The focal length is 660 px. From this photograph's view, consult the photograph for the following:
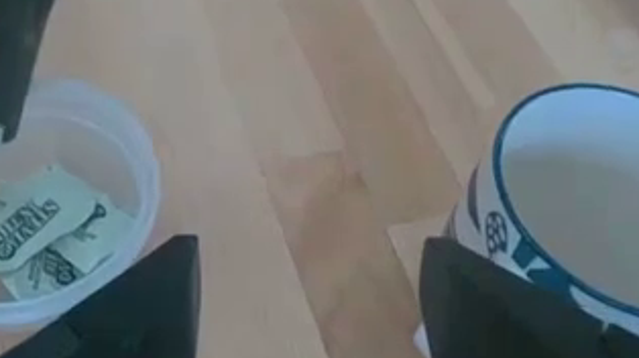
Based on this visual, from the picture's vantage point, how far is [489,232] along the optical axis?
0.687 ft

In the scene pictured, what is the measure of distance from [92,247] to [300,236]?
0.309 ft

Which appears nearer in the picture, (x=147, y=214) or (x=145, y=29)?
(x=147, y=214)

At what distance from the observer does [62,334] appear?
0.223 ft

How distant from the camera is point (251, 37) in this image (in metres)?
0.372

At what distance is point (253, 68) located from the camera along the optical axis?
1.178ft

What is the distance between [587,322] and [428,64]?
316 mm

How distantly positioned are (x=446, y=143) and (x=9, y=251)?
0.721 ft

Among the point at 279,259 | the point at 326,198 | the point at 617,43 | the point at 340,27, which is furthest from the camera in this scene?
the point at 617,43

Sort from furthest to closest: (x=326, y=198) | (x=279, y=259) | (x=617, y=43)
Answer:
(x=617, y=43) → (x=326, y=198) → (x=279, y=259)

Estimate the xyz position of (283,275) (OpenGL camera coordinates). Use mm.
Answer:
(-17, -42, -291)

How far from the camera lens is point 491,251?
0.210 m

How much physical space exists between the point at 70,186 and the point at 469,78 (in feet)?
0.744

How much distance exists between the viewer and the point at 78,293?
0.716ft

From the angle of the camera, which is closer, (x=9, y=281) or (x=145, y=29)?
(x=9, y=281)

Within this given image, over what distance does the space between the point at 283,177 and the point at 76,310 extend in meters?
0.248

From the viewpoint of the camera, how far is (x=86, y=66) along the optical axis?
1.115 ft

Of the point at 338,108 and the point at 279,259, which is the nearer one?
the point at 279,259

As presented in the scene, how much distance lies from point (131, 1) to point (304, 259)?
18.9 centimetres

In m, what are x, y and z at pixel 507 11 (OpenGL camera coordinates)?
(0.116, 0.105, -0.422)

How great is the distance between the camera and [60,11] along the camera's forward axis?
0.358 meters

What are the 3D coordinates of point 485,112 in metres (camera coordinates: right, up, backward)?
(0.089, 0.036, -0.370)

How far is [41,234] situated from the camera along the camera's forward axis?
0.848 feet
